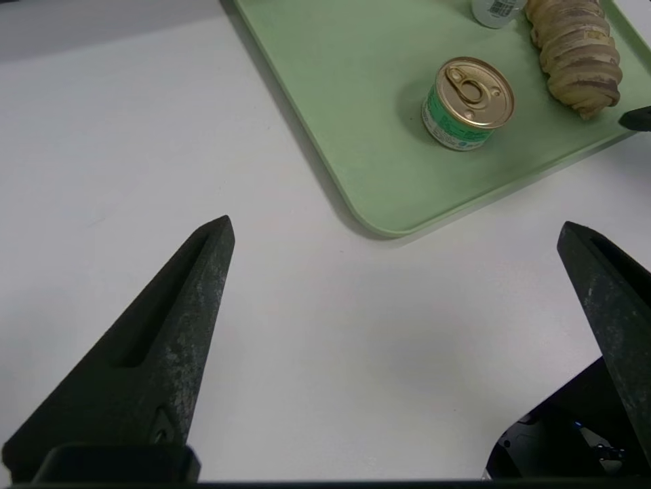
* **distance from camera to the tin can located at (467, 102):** 31.6 centimeters
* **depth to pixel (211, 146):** 31.1 centimeters
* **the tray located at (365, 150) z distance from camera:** 32.7 centimeters
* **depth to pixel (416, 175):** 32.7 centimeters
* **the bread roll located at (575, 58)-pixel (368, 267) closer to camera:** pixel (368, 267)
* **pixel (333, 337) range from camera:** 27.7 centimeters
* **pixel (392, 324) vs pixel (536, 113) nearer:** pixel (392, 324)
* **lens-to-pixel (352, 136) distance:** 33.0 centimeters
